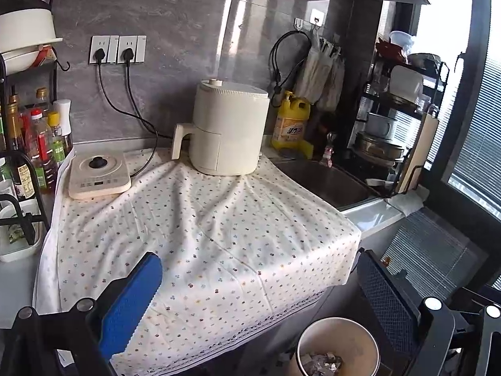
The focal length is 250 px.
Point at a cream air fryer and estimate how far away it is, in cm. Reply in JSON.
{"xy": [229, 133], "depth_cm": 65.5}
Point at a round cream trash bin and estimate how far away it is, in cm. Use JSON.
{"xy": [335, 359], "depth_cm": 63.2}
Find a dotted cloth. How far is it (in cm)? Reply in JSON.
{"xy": [195, 237], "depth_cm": 48.3}
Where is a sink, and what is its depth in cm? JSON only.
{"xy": [323, 181], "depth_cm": 100.7}
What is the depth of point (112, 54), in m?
0.564
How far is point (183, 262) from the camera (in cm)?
41.3
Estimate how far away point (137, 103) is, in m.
0.699
